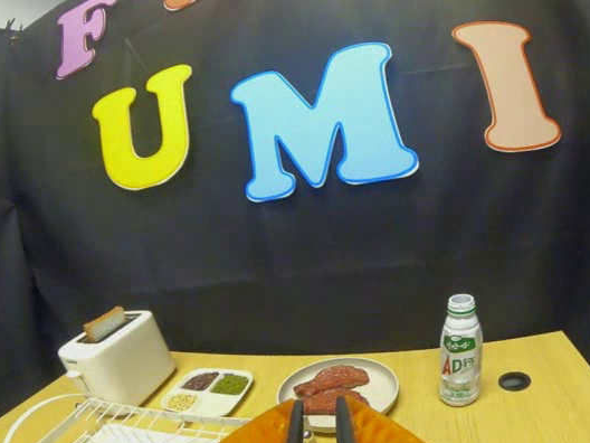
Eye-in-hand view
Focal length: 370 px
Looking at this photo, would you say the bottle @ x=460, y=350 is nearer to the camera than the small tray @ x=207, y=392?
yes

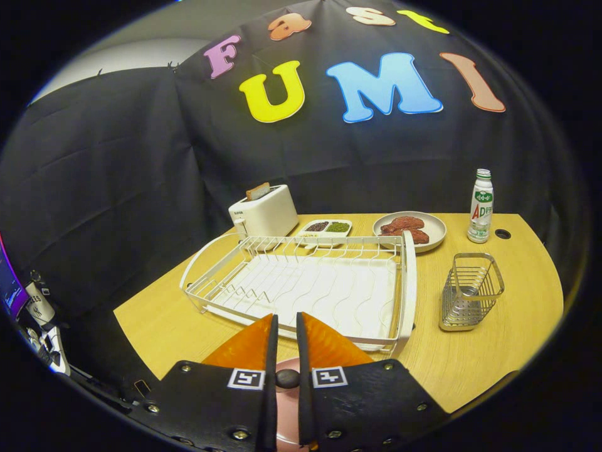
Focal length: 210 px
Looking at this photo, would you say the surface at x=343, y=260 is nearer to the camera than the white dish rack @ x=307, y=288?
no

